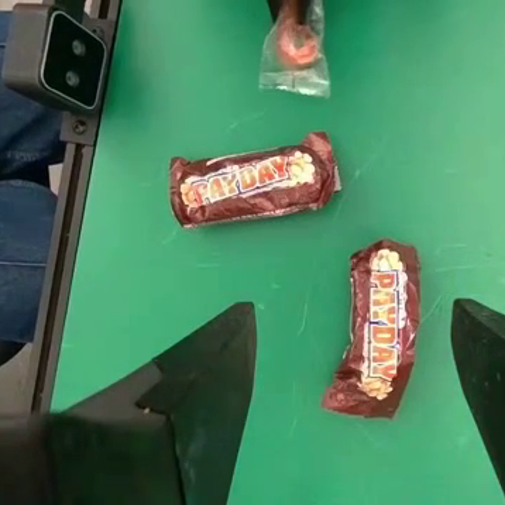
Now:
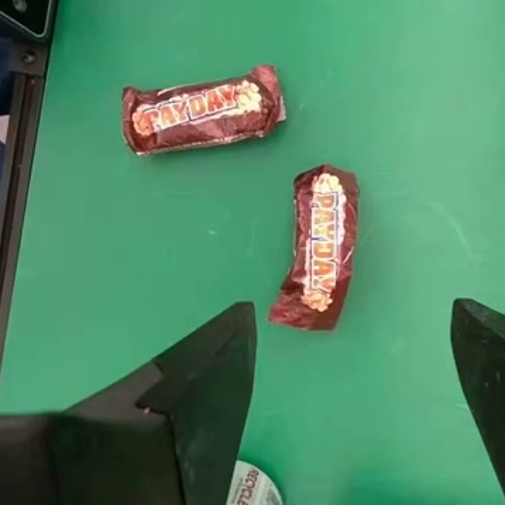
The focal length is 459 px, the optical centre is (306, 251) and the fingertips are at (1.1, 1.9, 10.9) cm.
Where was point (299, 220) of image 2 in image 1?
[357, 301]
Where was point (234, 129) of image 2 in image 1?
[286, 201]
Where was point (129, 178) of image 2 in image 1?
[176, 251]
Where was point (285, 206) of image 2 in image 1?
[341, 285]
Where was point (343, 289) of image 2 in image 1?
[404, 376]
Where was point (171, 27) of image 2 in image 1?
[221, 94]
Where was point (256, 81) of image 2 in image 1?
[309, 150]
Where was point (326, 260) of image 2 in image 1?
[386, 346]
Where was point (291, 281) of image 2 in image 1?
[347, 366]
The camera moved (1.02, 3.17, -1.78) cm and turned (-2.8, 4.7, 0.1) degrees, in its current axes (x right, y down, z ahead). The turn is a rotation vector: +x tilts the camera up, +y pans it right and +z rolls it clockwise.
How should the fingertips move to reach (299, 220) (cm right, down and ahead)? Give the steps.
Match in image 1: (357, 301)
Lens distortion: small
Without the rotation = (357, 301) rotated by (2.8, -4.7, -0.1) degrees = (319, 278)
Shift in y = 278 − 220 = 58 px
Pixels from centre = 278 − 251 = 27 px
Depth = (focal length × move down − pixels from centre × move ahead) / shift = (459 × 3.17 − 27 × (-1.78)) / 58 = (1455.03 − (-48.06)) / 58 = 1503.09 / 58 = 25.9 cm
Right of the camera = (x − centre x) × depth / focal length = (299 − 306) × 25.9 / 459 = -0.4 cm
Down from the camera = (y − centre y) × depth / focal length = (220 − 251) × 25.9 / 459 = -1.7 cm
From the fingertips = (right, down, depth) − fingertips = (-0.4, -1.7, 25.9) − (1.1, 1.9, 10.9) = (-1.5, -3.6, 15.0) cm
Would the fingertips close on that exact spot? no
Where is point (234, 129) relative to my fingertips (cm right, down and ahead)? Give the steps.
Match in image 1: (286, 201)
Lens distortion: small
Without the rotation = (286, 201) rotated by (2.8, -4.7, -0.1) degrees = (248, 178)
Shift in y = 178 − 129 = 49 px
Pixels from centre = 178 − 251 = -73 px
Depth = (focal length × move down − pixels from centre × move ahead) / shift = (459 × 3.17 − (-73) × (-1.78)) / 49 = (1455.03 − 129.94) / 49 = 1325.09 / 49 = 27.0 cm
Right of the camera = (x − centre x) × depth / focal length = (234 − 306) × 27.0 / 459 = -4.2 cm
Down from the camera = (y − centre y) × depth / focal length = (129 − 251) × 27.0 / 459 = -7.2 cm
From the fingertips = (right, down, depth) − fingertips = (-4.2, -7.2, 27.0) − (1.1, 1.9, 10.9) = (-5.3, -9.1, 16.1) cm
Would the fingertips close on that exact spot? no
